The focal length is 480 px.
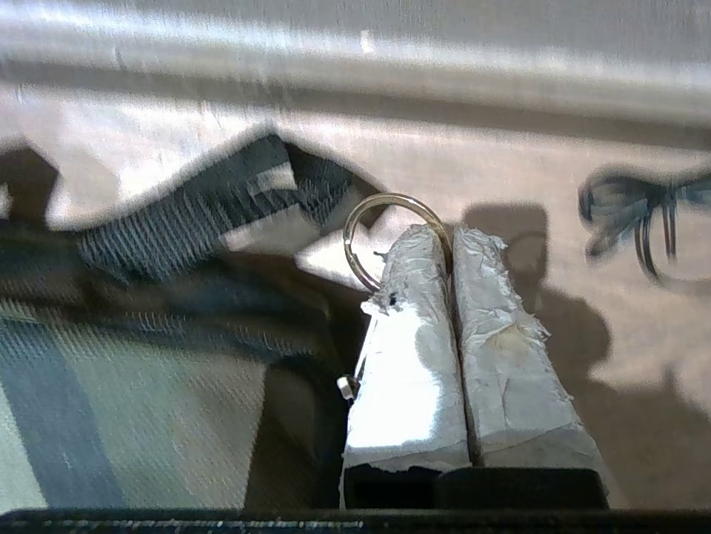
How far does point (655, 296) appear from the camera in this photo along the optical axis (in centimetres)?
29.2

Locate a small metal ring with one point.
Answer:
[387,237]

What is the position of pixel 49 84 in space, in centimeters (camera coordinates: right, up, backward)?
(-18.3, 10.9, -30.5)

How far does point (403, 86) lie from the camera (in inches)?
10.18

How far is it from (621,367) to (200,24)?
31.3 cm

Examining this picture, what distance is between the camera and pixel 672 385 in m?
0.292

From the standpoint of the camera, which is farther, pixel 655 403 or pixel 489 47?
pixel 655 403

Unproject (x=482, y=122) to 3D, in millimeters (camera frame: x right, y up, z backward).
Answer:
(78, 89, -288)

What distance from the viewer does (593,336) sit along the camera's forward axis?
0.298 meters

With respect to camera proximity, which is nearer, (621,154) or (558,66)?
(558,66)

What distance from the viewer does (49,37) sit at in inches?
10.25

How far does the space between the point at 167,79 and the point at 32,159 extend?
11.4cm

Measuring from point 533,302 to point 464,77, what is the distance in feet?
0.491

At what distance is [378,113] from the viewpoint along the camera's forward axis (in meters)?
0.291

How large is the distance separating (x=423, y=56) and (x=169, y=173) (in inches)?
6.99

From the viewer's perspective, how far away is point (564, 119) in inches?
10.52

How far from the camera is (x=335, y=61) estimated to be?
24.5cm
